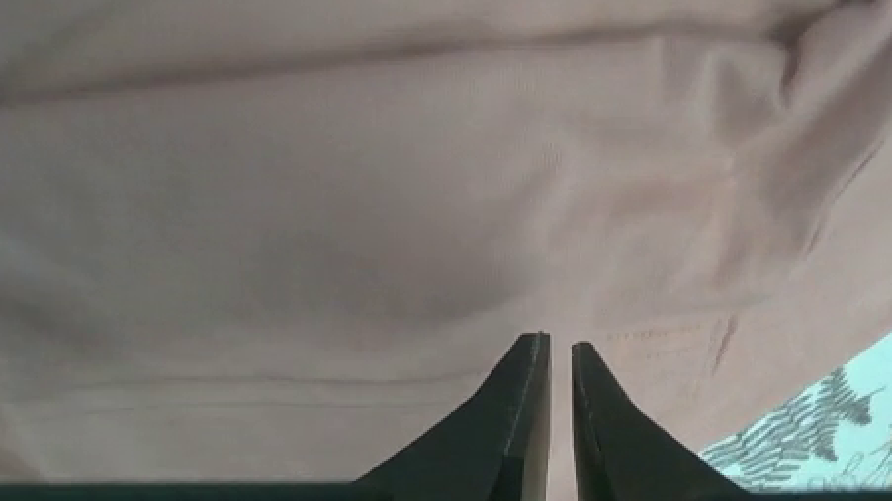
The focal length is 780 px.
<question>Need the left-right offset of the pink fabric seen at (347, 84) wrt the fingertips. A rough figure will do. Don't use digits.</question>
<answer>left by four centimetres</answer>
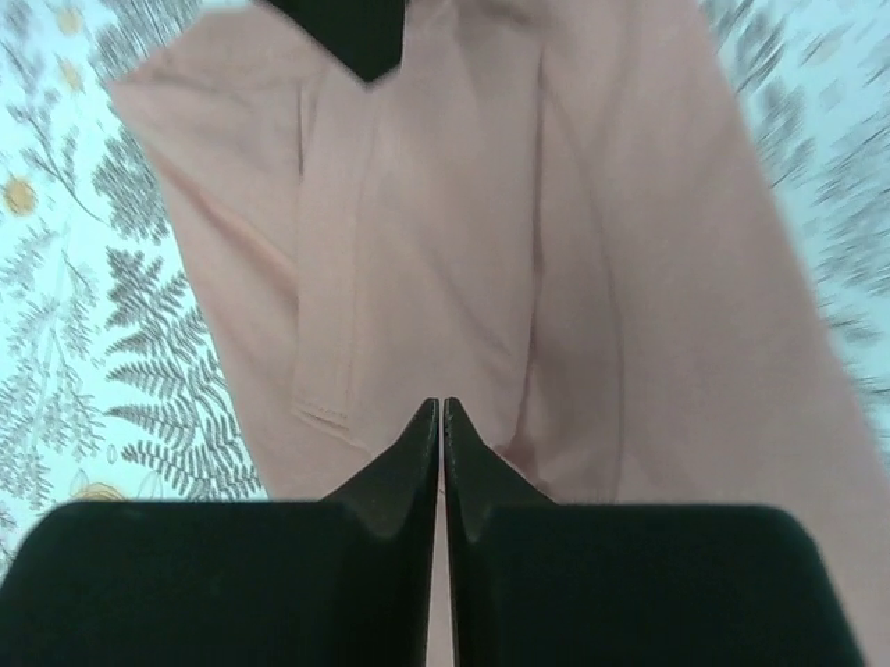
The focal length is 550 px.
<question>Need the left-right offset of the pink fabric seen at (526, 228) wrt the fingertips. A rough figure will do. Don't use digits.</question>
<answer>right by three centimetres</answer>
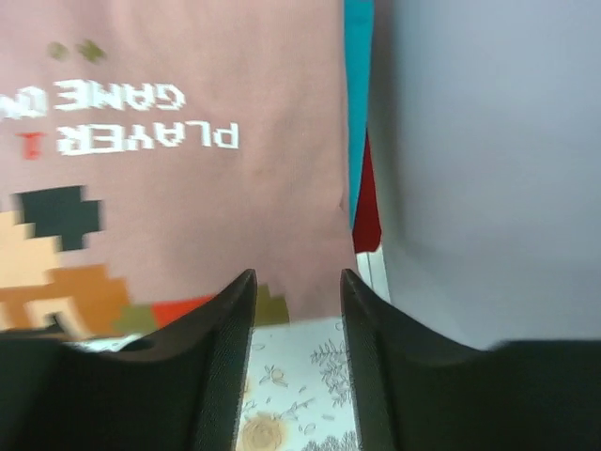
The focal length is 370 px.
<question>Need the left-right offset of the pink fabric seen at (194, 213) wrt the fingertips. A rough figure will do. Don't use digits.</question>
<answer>left by five centimetres</answer>
